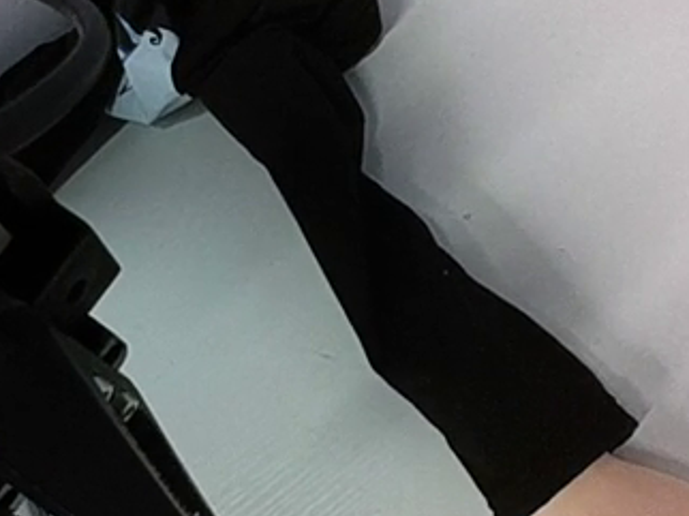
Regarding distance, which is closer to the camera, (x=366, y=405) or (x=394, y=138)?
(x=366, y=405)

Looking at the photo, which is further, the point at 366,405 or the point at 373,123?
the point at 373,123

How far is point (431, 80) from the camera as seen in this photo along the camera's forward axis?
1.622 ft

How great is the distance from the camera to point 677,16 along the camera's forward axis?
1.509 feet

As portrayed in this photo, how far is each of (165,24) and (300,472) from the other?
0.31 m

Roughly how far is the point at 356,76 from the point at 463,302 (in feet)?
0.66

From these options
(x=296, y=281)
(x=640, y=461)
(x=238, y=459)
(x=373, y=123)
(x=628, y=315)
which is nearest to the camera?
(x=640, y=461)

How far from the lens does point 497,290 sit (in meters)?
0.42

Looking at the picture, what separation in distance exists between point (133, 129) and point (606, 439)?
40.8 cm

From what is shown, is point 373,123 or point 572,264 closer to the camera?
point 572,264

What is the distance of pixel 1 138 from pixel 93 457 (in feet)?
0.17

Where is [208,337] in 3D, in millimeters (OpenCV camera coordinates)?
(-86, 50, 461)

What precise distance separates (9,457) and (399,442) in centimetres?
32.2

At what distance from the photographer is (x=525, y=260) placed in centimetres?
42.5

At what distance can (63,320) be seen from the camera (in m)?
0.14

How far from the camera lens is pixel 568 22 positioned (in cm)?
48.2

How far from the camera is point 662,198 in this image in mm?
415

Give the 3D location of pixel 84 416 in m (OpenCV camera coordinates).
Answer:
(-0.039, 0.024, 0.104)

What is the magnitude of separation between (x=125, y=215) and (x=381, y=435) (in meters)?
0.25

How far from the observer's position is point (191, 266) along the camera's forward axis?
1.599ft

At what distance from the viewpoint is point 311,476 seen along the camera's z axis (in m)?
0.41

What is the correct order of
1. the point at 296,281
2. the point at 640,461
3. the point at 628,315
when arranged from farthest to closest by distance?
the point at 296,281, the point at 628,315, the point at 640,461

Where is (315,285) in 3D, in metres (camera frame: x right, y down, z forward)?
(-0.018, 0.017, 0.456)
